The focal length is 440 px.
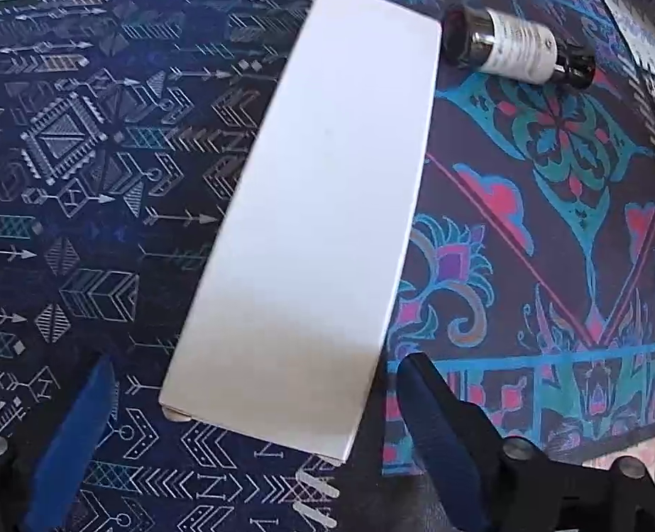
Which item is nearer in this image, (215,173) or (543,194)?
(215,173)

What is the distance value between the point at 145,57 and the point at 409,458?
161 mm

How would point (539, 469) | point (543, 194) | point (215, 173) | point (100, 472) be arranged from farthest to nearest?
point (543, 194) → point (215, 173) → point (100, 472) → point (539, 469)

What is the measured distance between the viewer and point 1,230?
0.109 metres

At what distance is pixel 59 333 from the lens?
4.23 inches

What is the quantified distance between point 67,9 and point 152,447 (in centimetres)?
17.1

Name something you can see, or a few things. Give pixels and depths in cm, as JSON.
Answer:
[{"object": "white box", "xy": [318, 215], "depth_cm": 11.5}]

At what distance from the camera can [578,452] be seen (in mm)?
134

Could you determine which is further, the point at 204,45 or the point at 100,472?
the point at 204,45

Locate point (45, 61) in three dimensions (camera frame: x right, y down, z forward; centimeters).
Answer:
(-10.4, -7.8, 12.6)

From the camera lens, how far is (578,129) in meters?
0.172

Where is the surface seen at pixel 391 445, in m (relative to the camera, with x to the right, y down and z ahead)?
(0.020, 0.053, 0.120)

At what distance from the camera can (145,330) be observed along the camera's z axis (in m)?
0.114

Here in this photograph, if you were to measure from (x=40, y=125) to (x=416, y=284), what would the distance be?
0.136m

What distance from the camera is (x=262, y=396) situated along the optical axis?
0.331ft

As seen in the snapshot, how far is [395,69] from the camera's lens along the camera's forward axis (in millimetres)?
134

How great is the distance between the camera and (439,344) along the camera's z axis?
0.431ft

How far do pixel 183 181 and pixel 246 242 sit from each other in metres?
0.036
